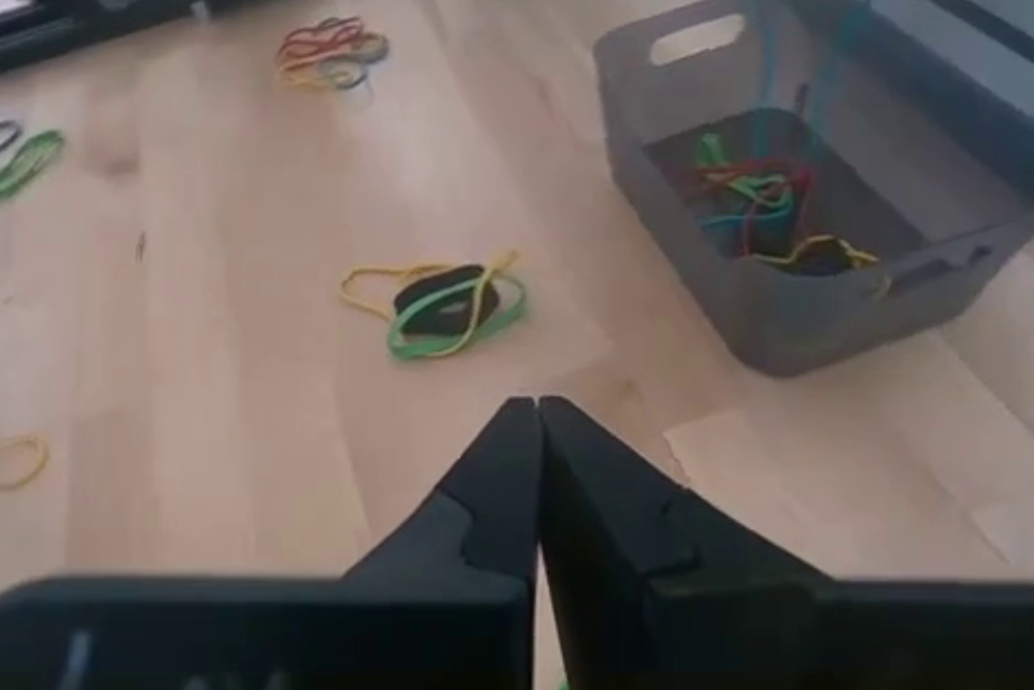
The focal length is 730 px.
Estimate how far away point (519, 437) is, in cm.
8.9
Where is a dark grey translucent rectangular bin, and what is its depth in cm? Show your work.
Location: (941, 172)
Edges: (667, 253), (943, 62)
Size in the image = sqrt((943 - 667)**2 + (253 - 62)**2) = 336 px
Real size ~ 15.8 cm
Depth = focal length * real size / size in the image = 730 * 15.8 / 336 = 34.3 cm
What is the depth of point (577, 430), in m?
0.091
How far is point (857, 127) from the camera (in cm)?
40.4
